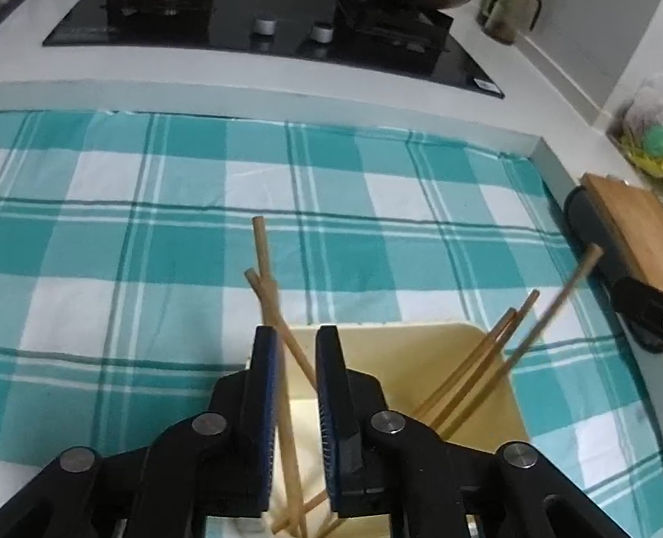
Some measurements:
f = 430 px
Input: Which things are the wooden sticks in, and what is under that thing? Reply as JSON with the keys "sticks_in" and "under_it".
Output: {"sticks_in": "pale yellow container", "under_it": "teal and white checked cloth"}
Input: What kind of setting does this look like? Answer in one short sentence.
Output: It looks like a kitchen.
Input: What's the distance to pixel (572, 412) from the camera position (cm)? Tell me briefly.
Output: From the lens, pixel (572, 412) is about 39.5 centimeters away.
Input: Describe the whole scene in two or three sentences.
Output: A black two-fingered gripper is positioned over a pale yellow container with several thin wooden sticks leaning in it. The container sits on a teal and white checked cloth. Behind it is a white counter with a black cooktop, and a wooden board is at the right edge.
